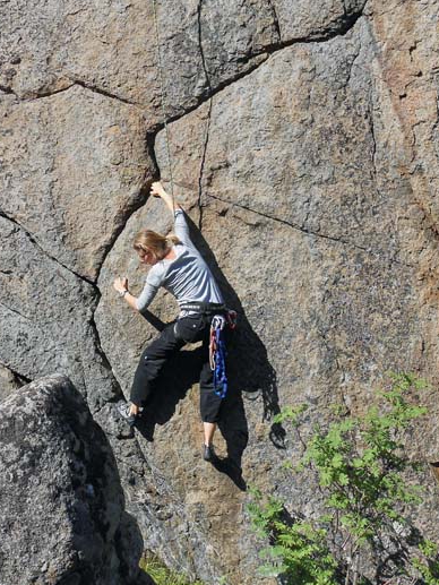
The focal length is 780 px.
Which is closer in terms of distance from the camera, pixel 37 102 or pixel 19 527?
pixel 19 527

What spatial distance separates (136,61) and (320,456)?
3219 mm

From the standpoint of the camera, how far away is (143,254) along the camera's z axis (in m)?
5.54

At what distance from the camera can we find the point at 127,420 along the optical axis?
20.3 feet

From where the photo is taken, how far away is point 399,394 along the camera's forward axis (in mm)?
5209

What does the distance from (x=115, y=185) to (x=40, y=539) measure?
3019 mm

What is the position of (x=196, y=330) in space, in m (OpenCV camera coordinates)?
(-0.17, 0.28, 5.61)

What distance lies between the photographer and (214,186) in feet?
19.3

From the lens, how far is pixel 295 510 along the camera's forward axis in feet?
19.5

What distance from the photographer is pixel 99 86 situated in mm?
5963

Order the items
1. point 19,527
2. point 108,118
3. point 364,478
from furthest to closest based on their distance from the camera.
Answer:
point 108,118 > point 364,478 > point 19,527

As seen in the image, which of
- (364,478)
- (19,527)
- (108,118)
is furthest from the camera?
(108,118)

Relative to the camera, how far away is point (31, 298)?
625 centimetres

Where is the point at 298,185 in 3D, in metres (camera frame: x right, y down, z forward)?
(0.59, -0.80, 5.79)

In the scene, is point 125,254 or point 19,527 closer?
point 19,527

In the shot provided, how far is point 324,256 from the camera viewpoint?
5825 mm

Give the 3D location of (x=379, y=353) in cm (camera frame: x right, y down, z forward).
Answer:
(119, 45, 581)

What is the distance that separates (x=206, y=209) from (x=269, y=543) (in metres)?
2.61

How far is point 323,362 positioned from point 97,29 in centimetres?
306

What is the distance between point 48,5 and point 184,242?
7.09ft

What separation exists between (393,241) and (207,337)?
1.55m

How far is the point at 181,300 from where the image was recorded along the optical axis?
5627 mm

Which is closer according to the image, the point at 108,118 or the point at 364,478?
the point at 364,478
